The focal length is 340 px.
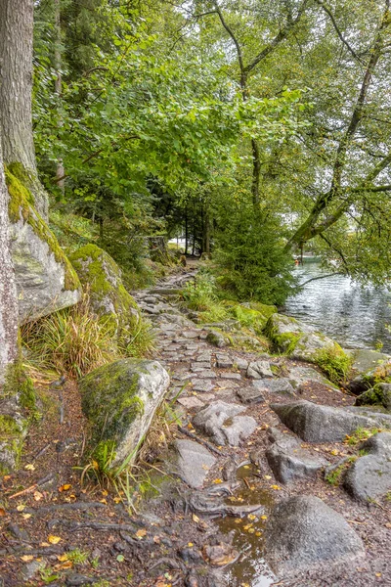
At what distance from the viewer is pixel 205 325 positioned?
24.1 feet

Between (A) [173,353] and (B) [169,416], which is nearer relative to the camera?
(B) [169,416]

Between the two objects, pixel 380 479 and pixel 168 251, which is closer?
pixel 380 479

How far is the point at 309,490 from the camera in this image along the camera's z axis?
280 centimetres

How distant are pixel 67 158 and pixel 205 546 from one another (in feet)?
17.8

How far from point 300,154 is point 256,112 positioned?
7274 mm

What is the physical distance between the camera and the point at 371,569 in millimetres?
2053

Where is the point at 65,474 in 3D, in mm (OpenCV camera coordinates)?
(-948, 1318, 2484)

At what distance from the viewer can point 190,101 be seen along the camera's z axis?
177 inches

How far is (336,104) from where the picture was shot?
10172 mm

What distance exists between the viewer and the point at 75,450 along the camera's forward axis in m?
2.66

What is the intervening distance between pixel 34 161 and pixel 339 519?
4.83 meters

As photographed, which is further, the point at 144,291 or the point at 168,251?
the point at 168,251

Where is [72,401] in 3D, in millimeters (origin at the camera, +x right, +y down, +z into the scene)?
(-1106, 974, 3082)

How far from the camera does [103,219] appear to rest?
37.6 feet

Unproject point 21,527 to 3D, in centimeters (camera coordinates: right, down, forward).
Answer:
(-103, 138, 202)

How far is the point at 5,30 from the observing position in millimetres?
3770

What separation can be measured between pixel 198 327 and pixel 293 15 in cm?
1033

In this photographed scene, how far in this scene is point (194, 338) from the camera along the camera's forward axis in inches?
253

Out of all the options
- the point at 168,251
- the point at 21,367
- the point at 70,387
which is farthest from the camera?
the point at 168,251

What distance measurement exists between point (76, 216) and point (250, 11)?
27.3 ft

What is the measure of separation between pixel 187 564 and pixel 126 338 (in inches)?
120

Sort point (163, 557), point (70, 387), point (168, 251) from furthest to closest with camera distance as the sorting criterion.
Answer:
point (168, 251), point (70, 387), point (163, 557)
